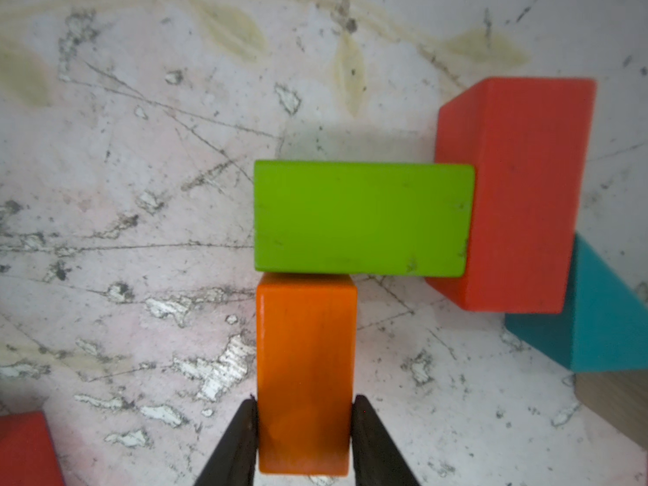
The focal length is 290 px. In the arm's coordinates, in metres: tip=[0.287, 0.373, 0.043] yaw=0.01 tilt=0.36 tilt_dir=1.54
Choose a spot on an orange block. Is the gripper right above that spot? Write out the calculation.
Orange block: pixel (305, 354)
Going straight down, the gripper lands at: (302, 416)
Offset right in the picture ≈ 0.000 m
Offset up in the picture ≈ 0.022 m
Picture right, in the arm's axes = (cos(yaw), sin(yaw)) = (cos(0.01), sin(0.01)) = (1.000, 0.010)
Picture up, in the arm's axes = (-sin(yaw), cos(yaw)) = (-0.010, 1.000)
Move = offset right * picture right + offset up * picture up = 0.000 * (1.000, 0.010) + 0.022 * (-0.010, 1.000) = (0.000, 0.022) m
Goal = tip + move = (0.287, 0.373) + (0.000, 0.022) = (0.287, 0.395) m
Distance to move = sqrt(0.000^2 + 0.022^2) = 0.022 m
Lined up (within 0.02 m)? 0.022 >= 0.02, so no
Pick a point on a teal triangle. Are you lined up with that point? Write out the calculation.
Teal triangle: pixel (605, 326)
Going straight down, the gripper lands at: (302, 416)
Offset right in the picture ≈ 0.087 m
Offset up in the picture ≈ 0.031 m
Picture right, in the arm's axes = (cos(yaw), sin(yaw)) = (cos(0.01), sin(0.01)) = (1.000, 0.010)
Picture up, in the arm's axes = (-sin(yaw), cos(yaw)) = (-0.010, 1.000)
Move = offset right * picture right + offset up * picture up = 0.087 * (1.000, 0.010) + 0.031 * (-0.010, 1.000) = (0.087, 0.032) m
Goal = tip + move = (0.287, 0.373) + (0.087, 0.032) = (0.374, 0.405) m
Distance to move = sqrt(0.087^2 + 0.032^2) = 0.093 m
Lined up (within 0.02 m)? 0.093 >= 0.02, so no
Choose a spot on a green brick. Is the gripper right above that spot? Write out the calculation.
Green brick: pixel (362, 219)
Going straight down, the gripper lands at: (302, 416)
Offset right in the picture ≈ 0.016 m
Offset up in the picture ≈ 0.060 m
Picture right, in the arm's axes = (cos(yaw), sin(yaw)) = (cos(0.01), sin(0.01)) = (1.000, 0.010)
Picture up, in the arm's axes = (-sin(yaw), cos(yaw)) = (-0.010, 1.000)
Move = offset right * picture right + offset up * picture up = 0.016 * (1.000, 0.010) + 0.060 * (-0.010, 1.000) = (0.015, 0.060) m
Goal = tip + move = (0.287, 0.373) + (0.015, 0.060) = (0.302, 0.433) m
Distance to move = sqrt(0.015^2 + 0.060^2) = 0.062 m
Lined up (within 0.02 m)? 0.062 >= 0.02, so no
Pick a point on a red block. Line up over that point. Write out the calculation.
Red block: pixel (515, 196)
Going straight down, the gripper lands at: (302, 416)
Offset right in the picture ≈ 0.057 m
Offset up in the picture ≈ 0.066 m
Picture right, in the arm's axes = (cos(yaw), sin(yaw)) = (cos(0.01), sin(0.01)) = (1.000, 0.010)
Picture up, in the arm's axes = (-sin(yaw), cos(yaw)) = (-0.010, 1.000)
Move = offset right * picture right + offset up * picture up = 0.057 * (1.000, 0.010) + 0.066 * (-0.010, 1.000) = (0.056, 0.067) m
Goal = tip + move = (0.287, 0.373) + (0.056, 0.067) = (0.343, 0.440) m
Distance to move = sqrt(0.056^2 + 0.067^2) = 0.087 m
Lined up before the move (within 0.02 m)? 0.087 >= 0.02, so no
